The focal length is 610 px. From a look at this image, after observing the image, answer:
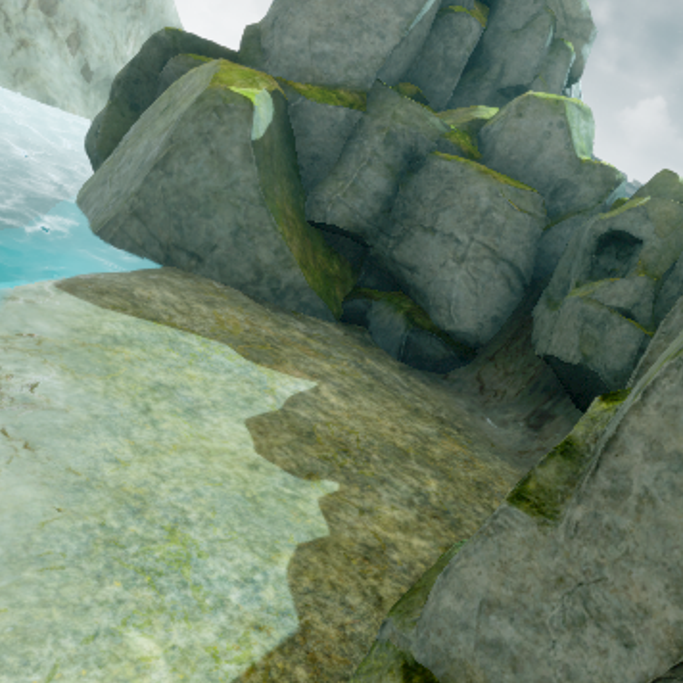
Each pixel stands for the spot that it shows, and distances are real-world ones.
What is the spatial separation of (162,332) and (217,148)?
6.75 meters

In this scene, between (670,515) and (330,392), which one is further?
(330,392)

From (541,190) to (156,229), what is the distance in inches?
430

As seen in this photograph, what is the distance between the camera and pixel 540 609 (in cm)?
327

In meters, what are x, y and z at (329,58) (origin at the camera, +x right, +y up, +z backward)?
(-0.30, 8.80, -19.16)

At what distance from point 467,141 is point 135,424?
14326 millimetres

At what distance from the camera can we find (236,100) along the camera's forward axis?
16.5 m

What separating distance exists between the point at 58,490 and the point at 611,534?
18.4ft

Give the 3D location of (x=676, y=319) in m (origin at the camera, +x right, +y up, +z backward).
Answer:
(2.19, 0.14, -3.78)

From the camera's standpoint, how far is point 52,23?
148ft

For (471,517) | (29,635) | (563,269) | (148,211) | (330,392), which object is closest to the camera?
(29,635)

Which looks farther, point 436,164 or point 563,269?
point 436,164

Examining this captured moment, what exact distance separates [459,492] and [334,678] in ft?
18.1

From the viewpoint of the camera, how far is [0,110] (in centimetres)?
4001

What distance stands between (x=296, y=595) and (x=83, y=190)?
1720cm

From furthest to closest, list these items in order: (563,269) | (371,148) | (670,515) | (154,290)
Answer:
(371,148), (563,269), (154,290), (670,515)

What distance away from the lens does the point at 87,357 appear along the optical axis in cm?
984

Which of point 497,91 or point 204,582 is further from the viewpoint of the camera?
point 497,91

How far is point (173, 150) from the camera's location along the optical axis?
1659 cm

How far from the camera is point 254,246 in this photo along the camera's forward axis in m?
17.1

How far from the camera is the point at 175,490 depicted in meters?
7.47

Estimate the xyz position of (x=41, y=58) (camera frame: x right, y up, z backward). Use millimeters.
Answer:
(-19796, 18967, -43404)

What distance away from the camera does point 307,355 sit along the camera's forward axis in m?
14.4
